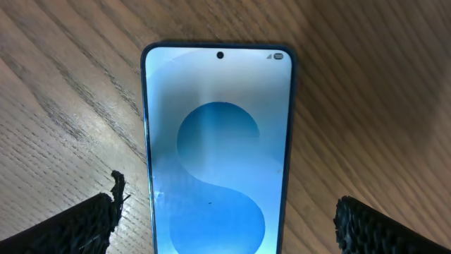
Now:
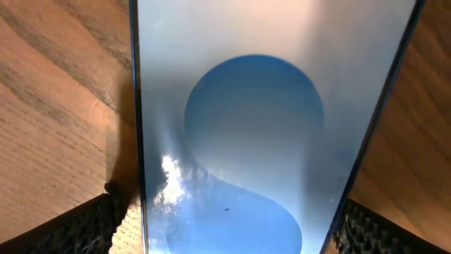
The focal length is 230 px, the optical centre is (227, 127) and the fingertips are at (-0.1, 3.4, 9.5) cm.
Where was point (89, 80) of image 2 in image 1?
[105, 114]
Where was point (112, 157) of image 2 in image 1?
[109, 167]
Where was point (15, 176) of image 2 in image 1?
[26, 176]
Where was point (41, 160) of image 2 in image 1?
[53, 165]
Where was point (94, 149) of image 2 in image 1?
[97, 160]
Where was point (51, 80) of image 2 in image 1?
[79, 110]
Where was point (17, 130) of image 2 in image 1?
[42, 142]
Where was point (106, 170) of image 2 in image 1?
[102, 176]
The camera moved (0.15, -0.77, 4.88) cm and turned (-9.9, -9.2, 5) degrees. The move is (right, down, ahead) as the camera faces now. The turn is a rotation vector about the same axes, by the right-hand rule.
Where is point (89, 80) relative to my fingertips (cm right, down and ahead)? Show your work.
Match in image 1: (105, 114)
Lens distortion: small
With the camera's turn undone = (105, 114) rotated by (9.9, 9.2, -5) degrees = (145, 84)
Disparity in x = 145 - 89 = 56 px
Pixels from centre = 145 - 227 = -82 px
Depth = (focal length · move right - pixels from centre · move ahead) / disparity = (230 · 0.15 - (-82) · 4.88) / 56 = (34.5 - (-400.16)) / 56 = 434.66 / 56 = 7.8 cm
Right of the camera = (x - centre x) · depth / focal length = (89 - 227) · 7.8 / 230 = -4.7 cm
Down from the camera = (y - centre y) · depth / focal length = (80 - 127) · 7.8 / 230 = -1.6 cm
Offset = (right, down, depth) - fingertips = (-4.7, -1.6, 7.8) - (-0.1, 3.4, 9.5) = (-4.6, -5.0, -1.7) cm
Is that point where the fingertips would close? no
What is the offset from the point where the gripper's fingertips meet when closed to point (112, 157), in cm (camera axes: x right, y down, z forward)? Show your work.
Match in image 1: (109, 167)
Lens distortion: small
With the camera's turn undone = (109, 167) rotated by (9.9, 9.2, -5) degrees = (156, 133)
Disparity in x = 156 - 112 = 44 px
Pixels from centre = 156 - 227 = -71 px
Depth = (focal length · move right - pixels from centre · move ahead) / disparity = (230 · 0.15 - (-71) · 4.88) / 44 = (34.5 - (-346.48)) / 44 = 380.98 / 44 = 8.7 cm
Right of the camera = (x - centre x) · depth / focal length = (112 - 227) · 8.7 / 230 = -4.3 cm
Down from the camera = (y - centre y) · depth / focal length = (157 - 127) · 8.7 / 230 = 1.1 cm
Offset = (right, down, depth) - fingertips = (-4.3, 1.1, 8.7) - (-0.1, 3.4, 9.5) = (-4.2, -2.3, -0.8) cm
Is that point where the fingertips would close? no
